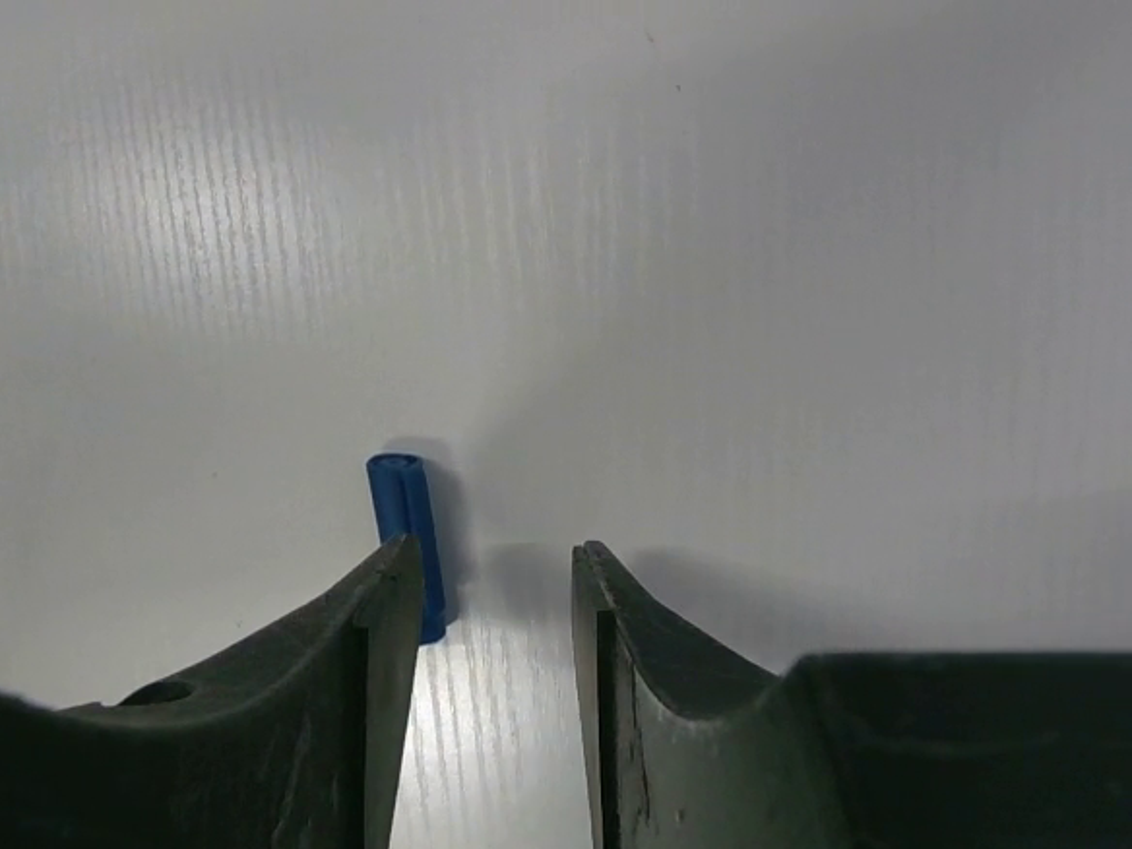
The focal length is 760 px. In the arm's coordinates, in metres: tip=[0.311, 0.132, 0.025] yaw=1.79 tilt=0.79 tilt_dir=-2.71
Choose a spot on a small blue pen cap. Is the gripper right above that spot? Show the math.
Small blue pen cap: pixel (398, 475)
Where the gripper would land: (529, 528)
Offset right in the picture ~ -0.026 m
Offset up in the picture ~ 0.012 m
Picture right, in the arm's axes = (cos(yaw), sin(yaw)) = (cos(1.79), sin(1.79)) = (-0.217, 0.976)
Picture up, in the arm's axes = (-sin(yaw), cos(yaw)) = (-0.976, -0.217)
Move = offset right * picture right + offset up * picture up = -0.026 * (-0.217, 0.976) + 0.012 * (-0.976, -0.217) = (-0.006, -0.028) m
Target = tip + move = (0.311, 0.132) + (-0.006, -0.028) = (0.305, 0.104) m
Length of the move = sqrt((-0.006)**2 + (-0.028)**2) = 0.029 m
Lined up (within 0.02 m)? 0.029 >= 0.02, so no
